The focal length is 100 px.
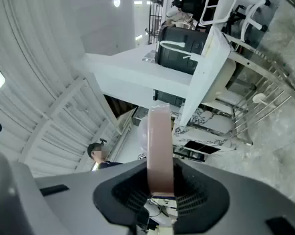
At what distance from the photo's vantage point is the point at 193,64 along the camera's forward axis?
3.503 ft

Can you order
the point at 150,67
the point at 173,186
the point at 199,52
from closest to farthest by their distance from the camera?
1. the point at 173,186
2. the point at 199,52
3. the point at 150,67

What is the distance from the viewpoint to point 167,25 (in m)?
0.957

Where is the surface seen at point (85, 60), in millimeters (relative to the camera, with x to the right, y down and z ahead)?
(-1025, -881, 1406)

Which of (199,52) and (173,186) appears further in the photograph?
(199,52)

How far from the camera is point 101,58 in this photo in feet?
4.388

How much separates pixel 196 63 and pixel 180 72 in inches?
9.34

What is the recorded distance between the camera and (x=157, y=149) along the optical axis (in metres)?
0.096

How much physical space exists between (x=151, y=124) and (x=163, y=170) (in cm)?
4.7

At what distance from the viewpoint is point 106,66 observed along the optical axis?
1300mm

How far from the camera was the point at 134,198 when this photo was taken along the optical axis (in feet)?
0.252

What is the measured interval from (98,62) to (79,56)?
21.30 inches

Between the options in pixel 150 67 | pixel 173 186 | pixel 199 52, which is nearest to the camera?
pixel 173 186

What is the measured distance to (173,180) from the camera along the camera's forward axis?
8.7 centimetres

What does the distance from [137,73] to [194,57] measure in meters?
0.725

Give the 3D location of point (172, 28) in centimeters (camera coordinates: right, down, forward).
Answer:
(25.5, -107.0, 92.3)

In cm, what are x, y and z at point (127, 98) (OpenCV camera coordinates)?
(-44.0, -40.7, 221.9)

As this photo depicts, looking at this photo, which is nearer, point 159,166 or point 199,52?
point 159,166

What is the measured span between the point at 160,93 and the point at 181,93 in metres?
0.655

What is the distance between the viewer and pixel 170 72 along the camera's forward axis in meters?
1.187

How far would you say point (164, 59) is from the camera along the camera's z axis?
1196 millimetres

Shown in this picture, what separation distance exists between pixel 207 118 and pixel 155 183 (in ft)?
4.451
